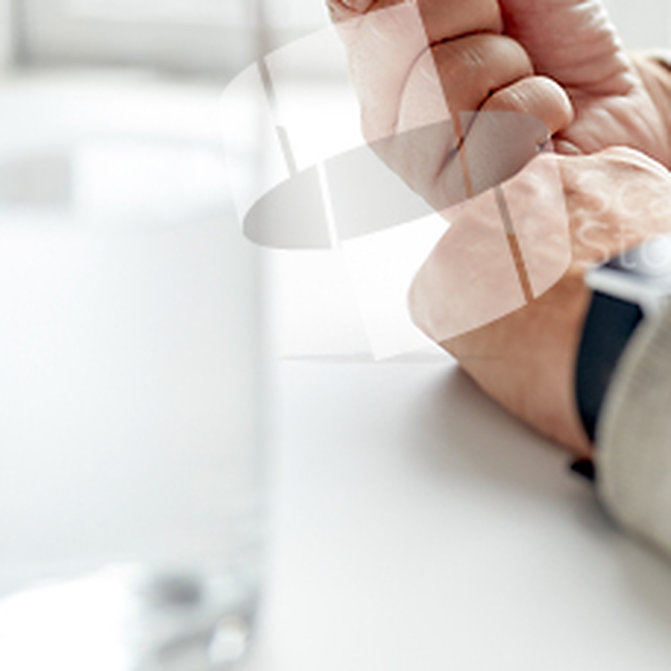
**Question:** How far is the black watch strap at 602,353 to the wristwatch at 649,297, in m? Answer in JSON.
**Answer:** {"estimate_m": 0.025}

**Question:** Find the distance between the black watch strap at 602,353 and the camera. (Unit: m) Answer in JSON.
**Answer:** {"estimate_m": 0.513}

